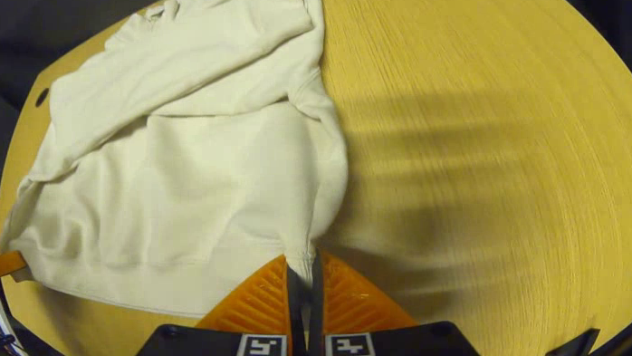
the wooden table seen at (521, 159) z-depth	8 inches
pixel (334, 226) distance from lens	9 inches
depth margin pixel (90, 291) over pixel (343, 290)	4 inches
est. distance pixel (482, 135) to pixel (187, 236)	10 inches
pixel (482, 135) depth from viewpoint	8 inches
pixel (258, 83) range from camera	10 inches
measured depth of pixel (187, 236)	8 inches
